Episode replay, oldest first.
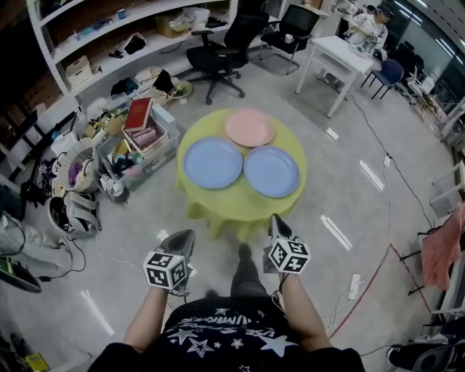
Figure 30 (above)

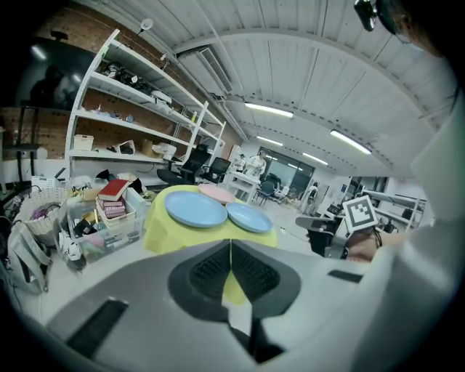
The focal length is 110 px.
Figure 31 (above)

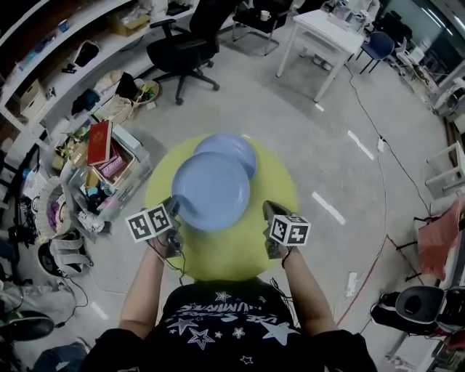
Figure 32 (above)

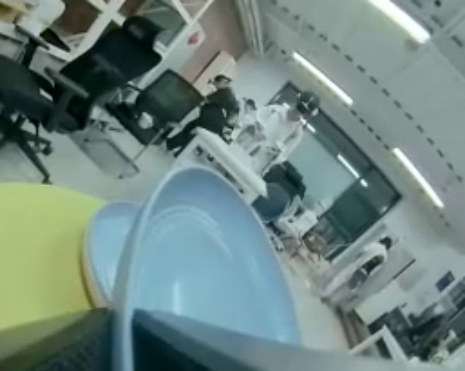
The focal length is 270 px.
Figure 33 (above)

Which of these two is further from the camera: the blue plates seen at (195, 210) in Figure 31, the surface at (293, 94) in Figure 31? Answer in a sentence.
That would be the surface at (293, 94) in Figure 31.

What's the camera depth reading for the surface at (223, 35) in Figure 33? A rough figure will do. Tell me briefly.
460 cm, roughly.

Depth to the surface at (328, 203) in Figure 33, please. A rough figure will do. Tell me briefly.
Estimated at 581 cm.

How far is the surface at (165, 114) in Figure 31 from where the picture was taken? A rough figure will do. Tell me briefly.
Depth: 174 cm.

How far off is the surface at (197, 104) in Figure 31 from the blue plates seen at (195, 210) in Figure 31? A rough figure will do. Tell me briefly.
Around 227 cm.

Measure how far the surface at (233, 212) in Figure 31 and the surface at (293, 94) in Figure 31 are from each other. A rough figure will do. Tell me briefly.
roughly 285 cm

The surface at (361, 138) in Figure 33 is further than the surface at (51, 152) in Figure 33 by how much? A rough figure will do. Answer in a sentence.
It's 414 cm deeper.

